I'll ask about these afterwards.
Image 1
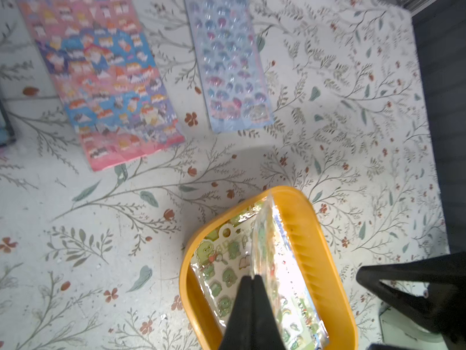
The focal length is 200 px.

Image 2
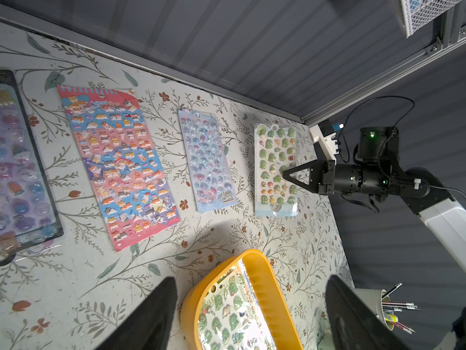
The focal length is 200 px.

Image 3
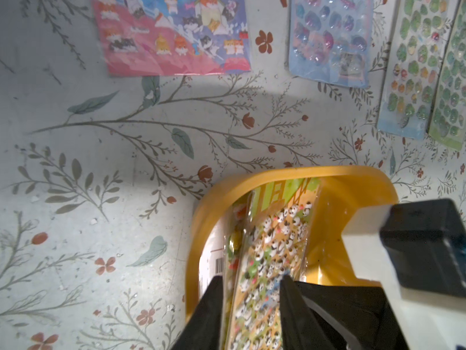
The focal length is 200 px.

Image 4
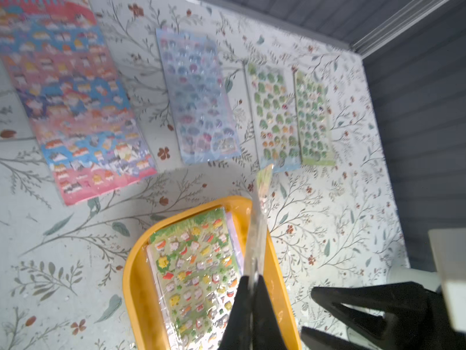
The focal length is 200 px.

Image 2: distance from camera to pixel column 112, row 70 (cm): 33.1
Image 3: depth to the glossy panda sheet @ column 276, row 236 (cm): 15.2
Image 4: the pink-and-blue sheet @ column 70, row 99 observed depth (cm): 23.9
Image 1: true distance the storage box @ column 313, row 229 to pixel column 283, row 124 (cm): 15.1
